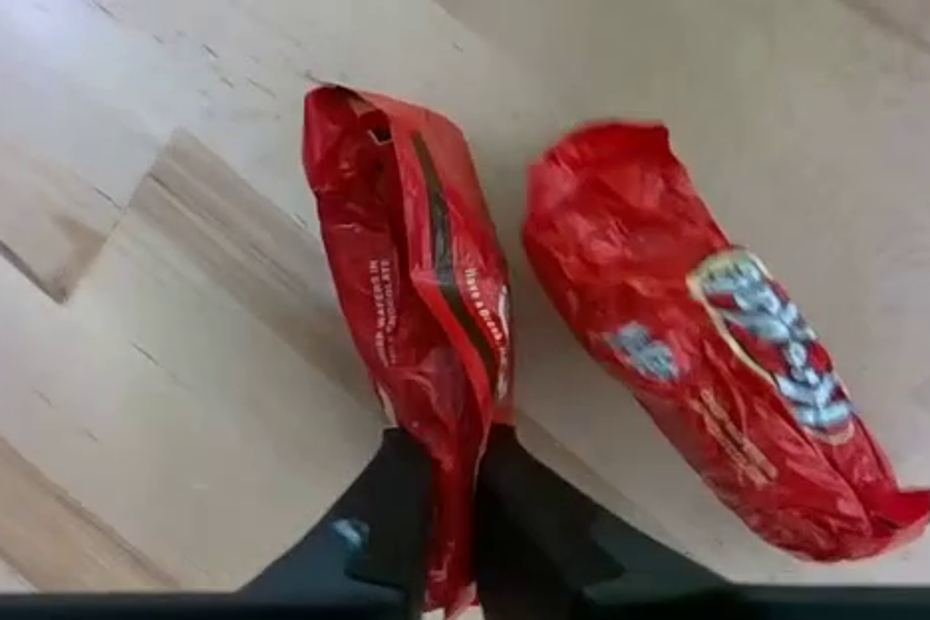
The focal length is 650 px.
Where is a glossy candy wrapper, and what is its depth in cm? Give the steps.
Pixel: (680, 312)
Opposite edges: (555, 145), (863, 558)
Size in the image = sqrt((863 - 555)**2 + (558 - 145)**2) = 515 px
Actual size ~ 7.6 cm
Distance from the camera = focal length * actual size / size in the image = 650 * 7.6 / 515 = 9.6 cm
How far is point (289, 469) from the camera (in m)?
0.127
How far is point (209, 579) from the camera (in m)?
0.134
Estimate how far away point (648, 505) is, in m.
0.117
